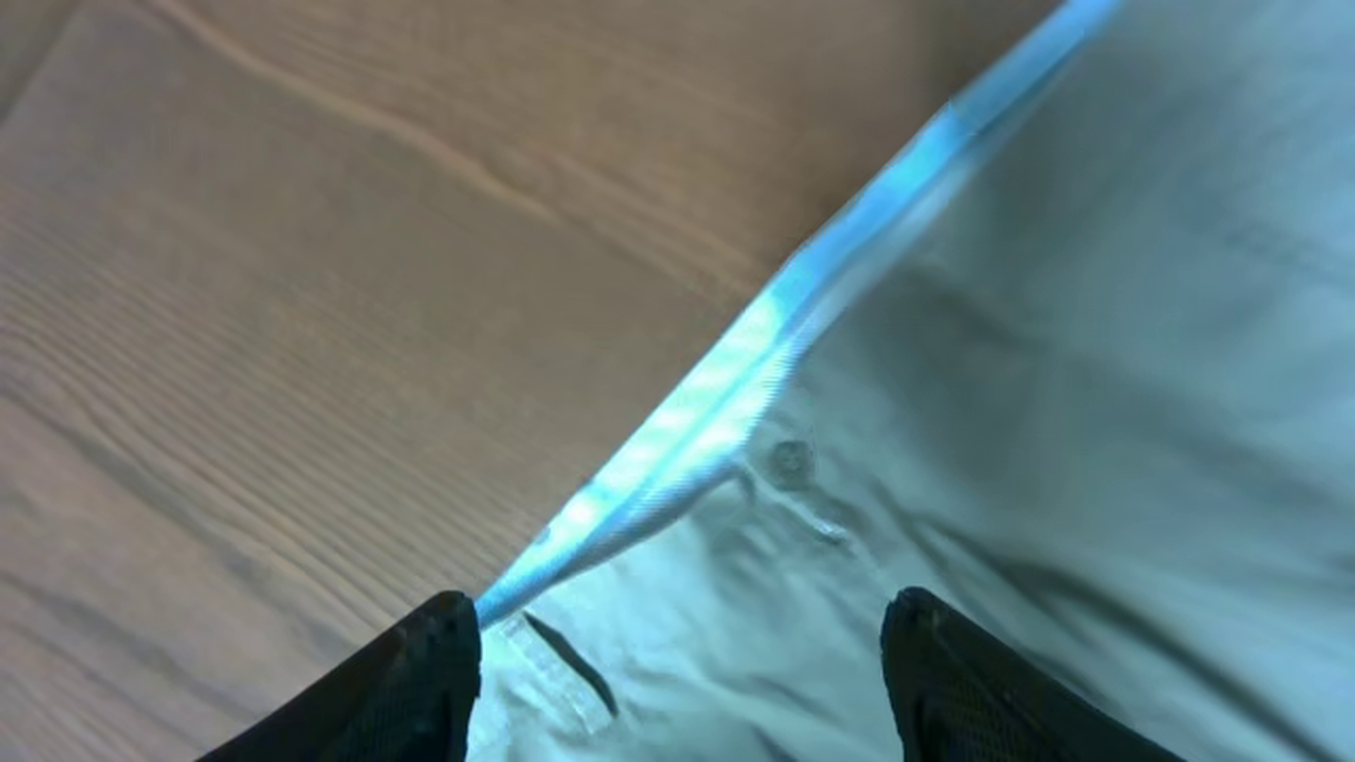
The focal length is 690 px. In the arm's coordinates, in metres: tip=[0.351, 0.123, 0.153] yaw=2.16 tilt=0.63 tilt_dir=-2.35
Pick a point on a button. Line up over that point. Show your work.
Button: at (790, 458)
Where the gripper would land: (744, 541)
Offset right in the picture ≈ 0.018 m
Offset up in the picture ≈ 0.031 m
Picture right, in the arm's axes = (cos(yaw), sin(yaw)) = (cos(2.16), sin(2.16)) = (-0.556, 0.831)
Picture up, in the arm's axes = (-sin(yaw), cos(yaw)) = (-0.831, -0.556)
Move = offset right × picture right + offset up × picture up = 0.018 × (-0.556, 0.831) + 0.031 × (-0.831, -0.556) = (-0.036, -0.002) m
New position = tip + move = (0.351, 0.123) + (-0.036, -0.002) = (0.315, 0.121) m
Distance to move = √((-0.036)² + (-0.002)²) = 0.036 m
Lined up before moving (within 0.02 m)? 0.036 ≥ 0.02, so no
